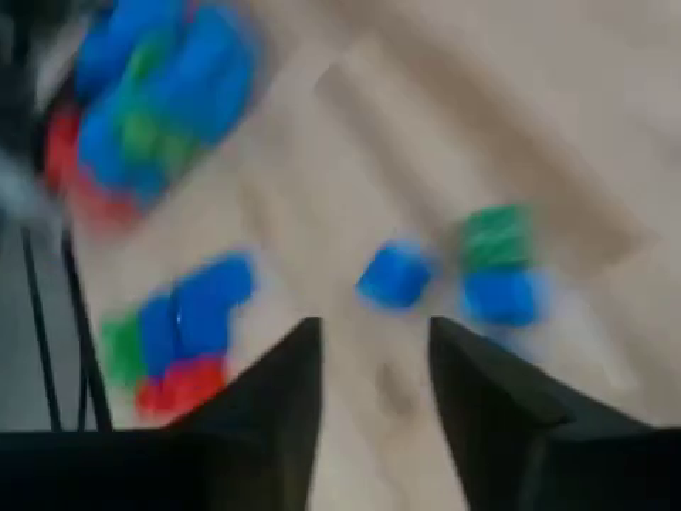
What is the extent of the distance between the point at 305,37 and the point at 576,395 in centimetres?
36.9

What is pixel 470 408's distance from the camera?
0.08 m

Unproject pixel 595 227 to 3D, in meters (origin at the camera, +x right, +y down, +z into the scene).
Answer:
(0.130, -0.014, 0.234)

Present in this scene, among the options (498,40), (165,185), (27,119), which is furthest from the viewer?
(27,119)

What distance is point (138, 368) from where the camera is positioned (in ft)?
1.21

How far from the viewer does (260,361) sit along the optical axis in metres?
0.08

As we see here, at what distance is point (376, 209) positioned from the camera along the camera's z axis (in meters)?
0.30

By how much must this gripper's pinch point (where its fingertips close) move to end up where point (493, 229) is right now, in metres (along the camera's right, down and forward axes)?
(0.070, -0.032, 0.130)

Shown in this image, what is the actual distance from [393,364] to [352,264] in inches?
2.78

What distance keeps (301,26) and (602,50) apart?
0.23 metres

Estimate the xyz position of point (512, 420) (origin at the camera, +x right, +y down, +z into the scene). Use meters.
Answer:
(0.025, 0.024, 0.065)

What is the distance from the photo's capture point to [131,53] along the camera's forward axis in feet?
1.29

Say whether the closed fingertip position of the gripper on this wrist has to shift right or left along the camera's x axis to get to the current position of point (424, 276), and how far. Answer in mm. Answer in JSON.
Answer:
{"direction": "right", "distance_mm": 39}

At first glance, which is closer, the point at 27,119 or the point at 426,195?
the point at 426,195

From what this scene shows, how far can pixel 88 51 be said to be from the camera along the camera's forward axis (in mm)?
420

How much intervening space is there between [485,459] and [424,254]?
0.691ft

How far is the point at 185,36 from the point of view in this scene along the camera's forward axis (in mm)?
376

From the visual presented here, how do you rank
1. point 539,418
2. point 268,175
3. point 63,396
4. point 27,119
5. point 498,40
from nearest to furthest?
point 539,418
point 498,40
point 268,175
point 63,396
point 27,119

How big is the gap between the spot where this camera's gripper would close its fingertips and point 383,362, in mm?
179

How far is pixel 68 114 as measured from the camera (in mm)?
468

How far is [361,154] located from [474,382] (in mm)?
260

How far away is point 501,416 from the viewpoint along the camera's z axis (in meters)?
0.07

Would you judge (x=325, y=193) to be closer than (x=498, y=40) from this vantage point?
No

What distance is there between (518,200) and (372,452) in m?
0.17

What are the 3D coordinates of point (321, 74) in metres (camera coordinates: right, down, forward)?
(-0.015, -0.140, 0.356)

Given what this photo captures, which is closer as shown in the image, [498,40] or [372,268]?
[372,268]

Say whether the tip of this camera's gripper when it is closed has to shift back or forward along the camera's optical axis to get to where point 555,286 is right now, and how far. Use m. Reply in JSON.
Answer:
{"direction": "forward", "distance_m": 0.129}
